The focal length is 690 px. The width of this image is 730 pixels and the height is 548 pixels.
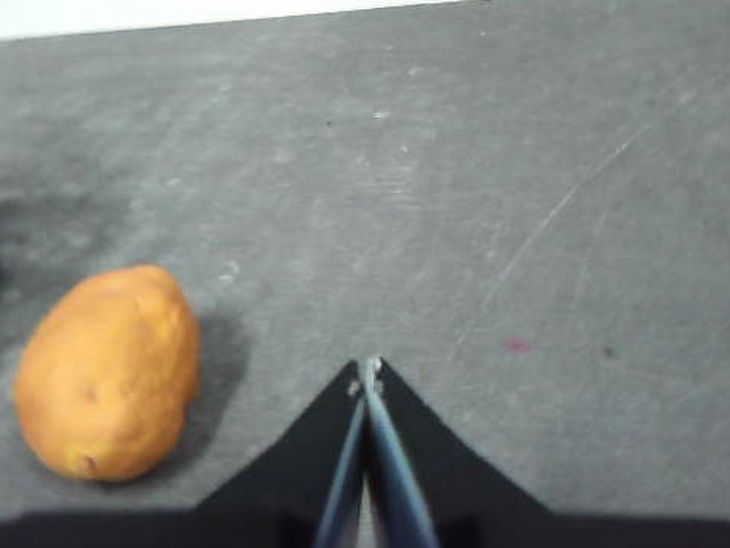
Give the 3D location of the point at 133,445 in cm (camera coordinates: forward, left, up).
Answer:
(25.1, 8.2, -6.1)

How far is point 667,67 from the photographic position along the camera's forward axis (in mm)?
509

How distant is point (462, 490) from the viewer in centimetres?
8.5

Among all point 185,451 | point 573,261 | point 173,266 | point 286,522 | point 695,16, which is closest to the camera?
point 286,522

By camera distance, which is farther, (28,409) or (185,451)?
(185,451)

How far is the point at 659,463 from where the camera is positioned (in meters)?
0.246

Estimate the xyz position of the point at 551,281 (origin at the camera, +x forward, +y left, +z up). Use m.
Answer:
(0.330, -0.089, -0.004)

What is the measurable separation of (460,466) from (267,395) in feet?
0.714

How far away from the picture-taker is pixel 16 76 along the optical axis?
0.697m

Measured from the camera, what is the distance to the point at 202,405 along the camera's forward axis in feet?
0.986

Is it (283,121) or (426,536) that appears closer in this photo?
(426,536)

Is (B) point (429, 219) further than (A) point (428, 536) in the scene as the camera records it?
Yes

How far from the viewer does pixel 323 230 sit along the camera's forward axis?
0.393 meters

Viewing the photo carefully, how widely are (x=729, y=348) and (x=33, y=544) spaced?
287 mm

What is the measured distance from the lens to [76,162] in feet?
1.681

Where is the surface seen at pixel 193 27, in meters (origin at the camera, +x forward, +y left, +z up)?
(0.761, 0.189, 0.273)

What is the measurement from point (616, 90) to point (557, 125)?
0.067 metres

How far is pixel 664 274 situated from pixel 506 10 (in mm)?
431

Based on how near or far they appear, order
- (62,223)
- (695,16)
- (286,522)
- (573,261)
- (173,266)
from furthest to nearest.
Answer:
(695,16) → (62,223) → (173,266) → (573,261) → (286,522)

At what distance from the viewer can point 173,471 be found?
275 millimetres

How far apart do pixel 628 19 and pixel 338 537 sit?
611mm

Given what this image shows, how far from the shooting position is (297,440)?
0.317 feet

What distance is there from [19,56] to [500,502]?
823 millimetres
